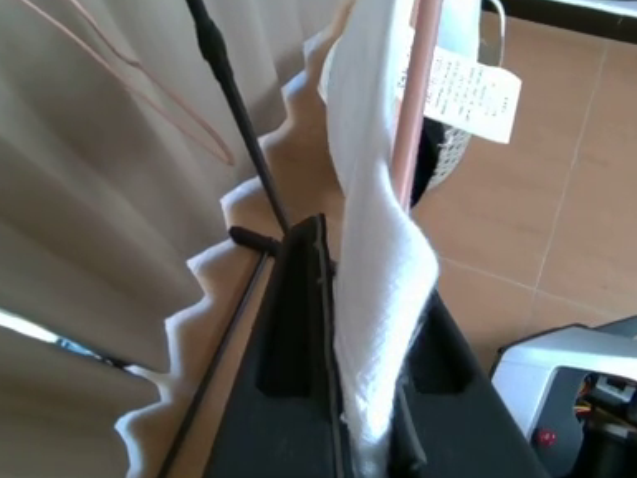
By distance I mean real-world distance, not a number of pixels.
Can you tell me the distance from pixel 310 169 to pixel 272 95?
0.223 m

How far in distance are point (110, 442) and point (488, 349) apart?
889 millimetres

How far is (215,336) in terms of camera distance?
1.326 m

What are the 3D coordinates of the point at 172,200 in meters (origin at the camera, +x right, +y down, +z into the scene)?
(-0.310, -0.080, 1.124)

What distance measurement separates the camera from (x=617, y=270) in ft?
4.180

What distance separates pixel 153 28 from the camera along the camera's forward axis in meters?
0.907

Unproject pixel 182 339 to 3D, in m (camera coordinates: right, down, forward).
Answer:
(-0.346, 0.257, 1.332)

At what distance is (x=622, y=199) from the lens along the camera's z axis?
134.4 cm

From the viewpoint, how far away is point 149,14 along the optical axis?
88.1 centimetres

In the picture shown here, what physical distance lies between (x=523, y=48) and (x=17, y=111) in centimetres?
136.3

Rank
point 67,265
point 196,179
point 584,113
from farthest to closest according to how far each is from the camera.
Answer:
point 584,113 → point 196,179 → point 67,265

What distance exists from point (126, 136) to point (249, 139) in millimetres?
219

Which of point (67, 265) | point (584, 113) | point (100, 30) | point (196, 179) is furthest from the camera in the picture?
point (584, 113)

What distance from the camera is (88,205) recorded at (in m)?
0.827

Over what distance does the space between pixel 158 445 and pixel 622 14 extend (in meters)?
1.633

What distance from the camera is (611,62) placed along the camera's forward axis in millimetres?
1503

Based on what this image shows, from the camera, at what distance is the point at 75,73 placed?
2.455 feet

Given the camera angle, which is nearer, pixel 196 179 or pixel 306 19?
pixel 196 179

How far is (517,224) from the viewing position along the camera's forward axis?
1.353 metres

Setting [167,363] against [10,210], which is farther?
[167,363]

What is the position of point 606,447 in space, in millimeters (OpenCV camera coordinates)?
(515, 374, 952)

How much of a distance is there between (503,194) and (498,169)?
2.90 inches
